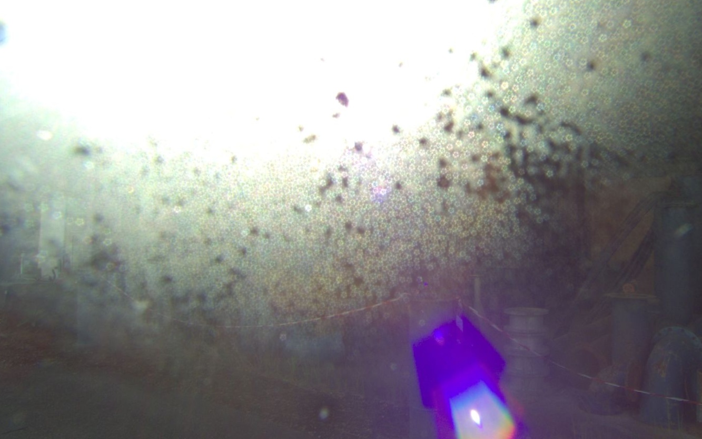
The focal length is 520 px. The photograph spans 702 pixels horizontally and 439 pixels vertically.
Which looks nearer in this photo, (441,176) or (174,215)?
(174,215)

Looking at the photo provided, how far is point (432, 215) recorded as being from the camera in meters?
17.8

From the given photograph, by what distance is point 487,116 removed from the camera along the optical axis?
1364 cm

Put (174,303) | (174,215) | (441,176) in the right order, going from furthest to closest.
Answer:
(441,176)
(174,215)
(174,303)

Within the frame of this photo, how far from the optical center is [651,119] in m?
12.7

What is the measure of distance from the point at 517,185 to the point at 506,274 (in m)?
9.43

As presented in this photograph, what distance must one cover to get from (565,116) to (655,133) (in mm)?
2621

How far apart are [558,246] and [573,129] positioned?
16.8 ft

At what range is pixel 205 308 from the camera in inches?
331

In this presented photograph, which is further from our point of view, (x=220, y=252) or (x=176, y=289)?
(x=220, y=252)

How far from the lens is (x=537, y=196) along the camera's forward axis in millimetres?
18418

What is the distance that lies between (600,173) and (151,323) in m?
15.0

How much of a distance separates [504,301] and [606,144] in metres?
8.38

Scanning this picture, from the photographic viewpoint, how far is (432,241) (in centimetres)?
1780

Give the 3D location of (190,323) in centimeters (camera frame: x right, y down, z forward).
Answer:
(-240, 151, 804)

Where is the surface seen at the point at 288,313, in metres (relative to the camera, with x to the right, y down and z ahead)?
(-0.82, 1.22, 7.11)

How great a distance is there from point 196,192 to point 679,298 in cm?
942

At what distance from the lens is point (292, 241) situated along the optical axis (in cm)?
702

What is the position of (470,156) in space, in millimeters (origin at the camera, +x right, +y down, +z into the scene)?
(4281, -2138, 18123)

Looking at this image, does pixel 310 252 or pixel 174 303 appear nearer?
pixel 310 252

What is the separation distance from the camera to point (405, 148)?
51.8ft

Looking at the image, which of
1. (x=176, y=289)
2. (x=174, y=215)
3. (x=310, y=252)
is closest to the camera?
(x=310, y=252)

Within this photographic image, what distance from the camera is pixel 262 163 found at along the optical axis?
21.3 meters
